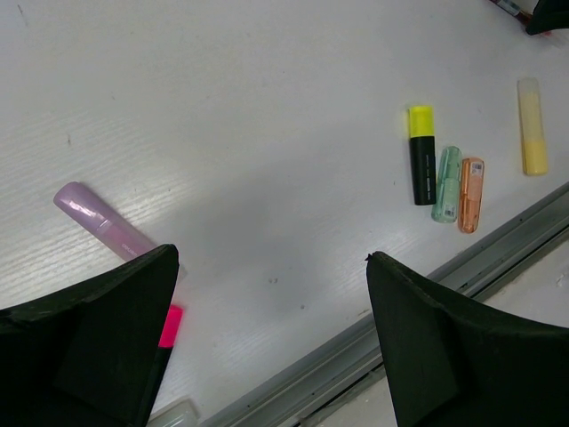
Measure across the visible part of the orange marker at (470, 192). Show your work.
Actual size: about 8.4 cm
Edge pixels: (468, 232), (473, 158)
Apparent size = sqrt((473 - 468)^2 + (232 - 158)^2) = 74 px
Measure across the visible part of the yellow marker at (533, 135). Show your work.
Actual size: about 12.0 cm
Edge pixels: (529, 77), (536, 175)
Apparent size = sqrt((536 - 529)^2 + (175 - 77)^2) = 98 px
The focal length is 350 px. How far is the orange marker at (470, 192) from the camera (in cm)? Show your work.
Distance from the camera = focal length * actual size / apparent size = 350 * 8.4 / 74 = 39.7 cm
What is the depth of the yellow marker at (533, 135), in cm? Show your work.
Distance from the camera = focal length * actual size / apparent size = 350 * 12.0 / 98 = 42.9 cm
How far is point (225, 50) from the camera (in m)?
0.319
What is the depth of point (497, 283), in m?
0.415
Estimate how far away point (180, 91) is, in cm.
30.7
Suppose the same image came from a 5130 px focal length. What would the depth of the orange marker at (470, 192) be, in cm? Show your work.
Distance from the camera = focal length * actual size / apparent size = 5130 * 8.4 / 74 = 582.3 cm
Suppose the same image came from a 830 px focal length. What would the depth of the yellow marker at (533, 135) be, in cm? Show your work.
Distance from the camera = focal length * actual size / apparent size = 830 * 12.0 / 98 = 101.6 cm
